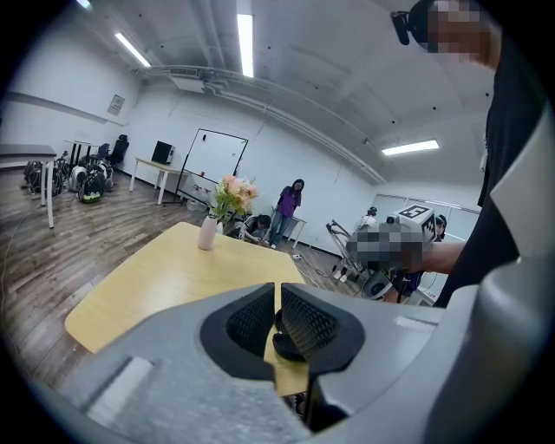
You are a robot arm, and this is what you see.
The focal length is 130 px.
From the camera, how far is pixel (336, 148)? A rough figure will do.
That's 3.0 meters.
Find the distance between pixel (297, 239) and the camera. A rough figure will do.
Roughly 3.3 meters.
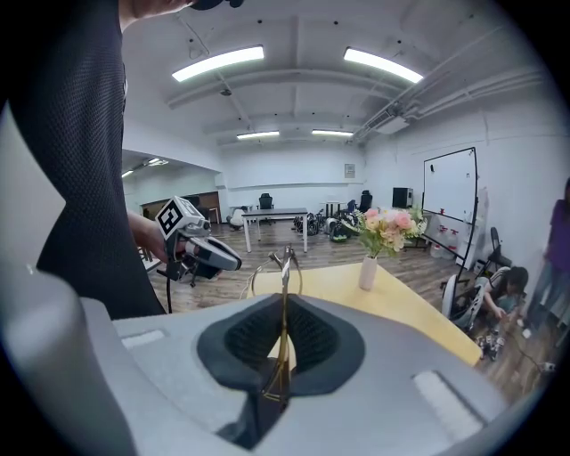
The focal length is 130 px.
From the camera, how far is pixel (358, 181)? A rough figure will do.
That's 5.0 meters.
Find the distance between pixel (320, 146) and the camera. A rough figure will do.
Roughly 4.7 meters.
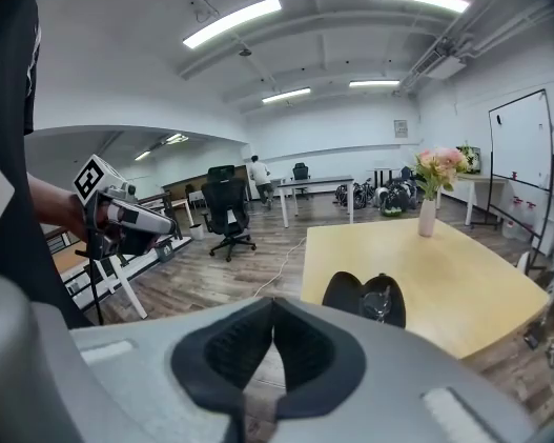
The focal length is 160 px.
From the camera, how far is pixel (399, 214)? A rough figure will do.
That's 2.5 meters.
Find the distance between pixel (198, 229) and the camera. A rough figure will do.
Roughly 2.9 meters.
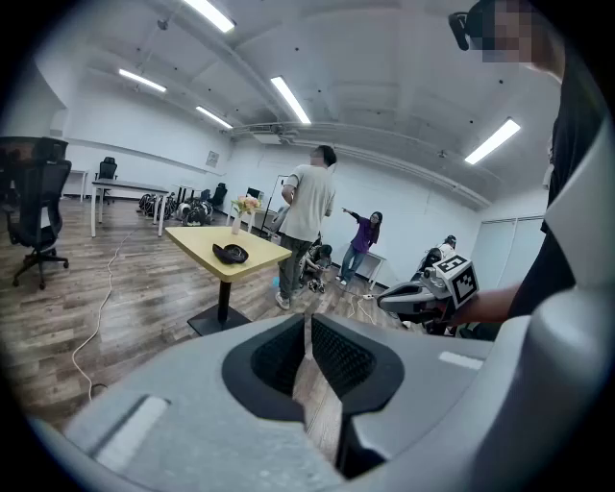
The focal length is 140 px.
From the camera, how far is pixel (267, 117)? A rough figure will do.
That's 3.5 meters.
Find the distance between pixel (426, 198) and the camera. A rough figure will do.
Roughly 2.9 meters.
